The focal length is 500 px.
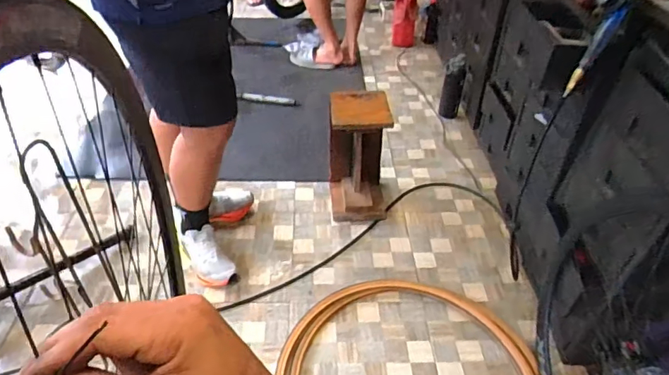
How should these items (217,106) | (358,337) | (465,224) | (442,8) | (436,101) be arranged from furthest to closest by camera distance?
(442,8) → (436,101) → (465,224) → (358,337) → (217,106)

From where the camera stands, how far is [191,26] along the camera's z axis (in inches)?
44.83

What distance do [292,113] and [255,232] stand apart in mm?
799

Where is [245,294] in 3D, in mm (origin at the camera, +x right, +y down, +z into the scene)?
(-270, 320, 1491)

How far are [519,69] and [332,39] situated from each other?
1.096 meters

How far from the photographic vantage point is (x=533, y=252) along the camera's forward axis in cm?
145.0

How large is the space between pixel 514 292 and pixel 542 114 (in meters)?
0.538

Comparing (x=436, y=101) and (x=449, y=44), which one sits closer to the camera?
(x=436, y=101)

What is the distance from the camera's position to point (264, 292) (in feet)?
4.971

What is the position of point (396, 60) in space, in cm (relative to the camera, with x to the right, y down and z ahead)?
(34.0, -70.4, 274.7)

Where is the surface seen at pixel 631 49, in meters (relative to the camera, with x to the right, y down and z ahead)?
(0.655, -0.305, 1.107)

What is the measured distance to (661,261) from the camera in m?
1.040

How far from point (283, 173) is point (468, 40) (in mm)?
1035

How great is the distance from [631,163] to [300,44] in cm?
194.8

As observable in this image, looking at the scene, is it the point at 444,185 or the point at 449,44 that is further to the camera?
the point at 449,44

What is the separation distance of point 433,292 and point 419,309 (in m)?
0.067

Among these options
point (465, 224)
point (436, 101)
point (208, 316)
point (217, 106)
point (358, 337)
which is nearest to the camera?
point (208, 316)

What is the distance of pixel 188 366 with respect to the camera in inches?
10.03

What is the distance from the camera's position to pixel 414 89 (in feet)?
8.137

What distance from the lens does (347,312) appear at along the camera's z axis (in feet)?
4.759

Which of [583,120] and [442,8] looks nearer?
[583,120]

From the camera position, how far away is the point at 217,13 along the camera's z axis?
3.881 feet

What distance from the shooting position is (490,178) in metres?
2.019
